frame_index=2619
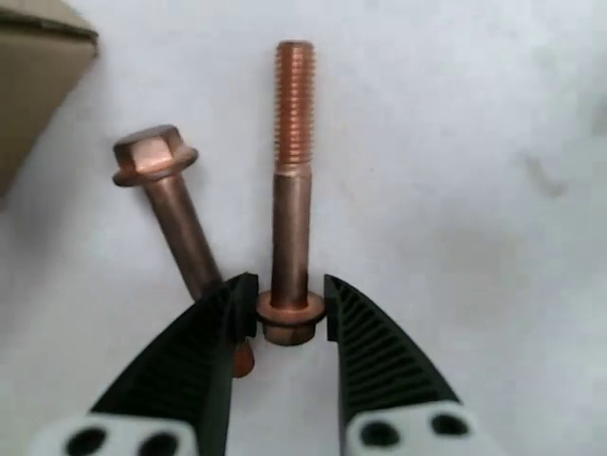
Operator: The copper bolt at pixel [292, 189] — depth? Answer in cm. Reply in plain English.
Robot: Estimated at 11.8 cm.
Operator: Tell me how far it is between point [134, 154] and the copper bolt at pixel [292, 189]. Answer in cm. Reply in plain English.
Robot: My estimate is 4.3 cm.
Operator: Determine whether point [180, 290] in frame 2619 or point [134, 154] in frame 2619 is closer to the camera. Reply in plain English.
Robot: Point [134, 154] in frame 2619 is nearer the lens.
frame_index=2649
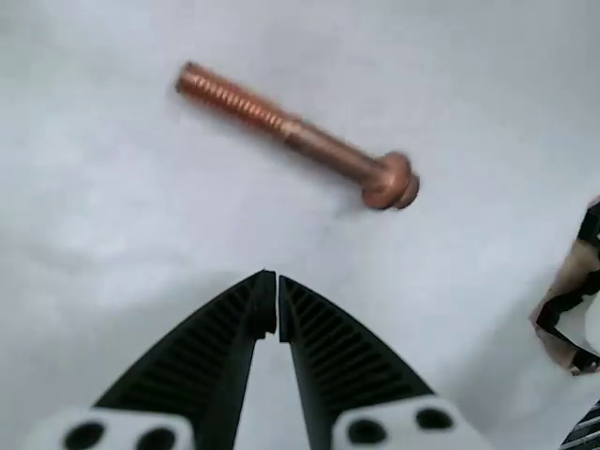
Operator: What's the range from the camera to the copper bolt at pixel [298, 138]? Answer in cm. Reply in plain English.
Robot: Somewhere near 13.7 cm.
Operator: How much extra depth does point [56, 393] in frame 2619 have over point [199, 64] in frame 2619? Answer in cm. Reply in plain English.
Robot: Looks like 3.9 cm.
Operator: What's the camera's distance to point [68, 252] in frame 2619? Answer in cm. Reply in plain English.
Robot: The camera is 13.8 cm from point [68, 252] in frame 2619.
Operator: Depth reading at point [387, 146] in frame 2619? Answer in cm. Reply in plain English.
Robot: Its depth is about 12.3 cm.
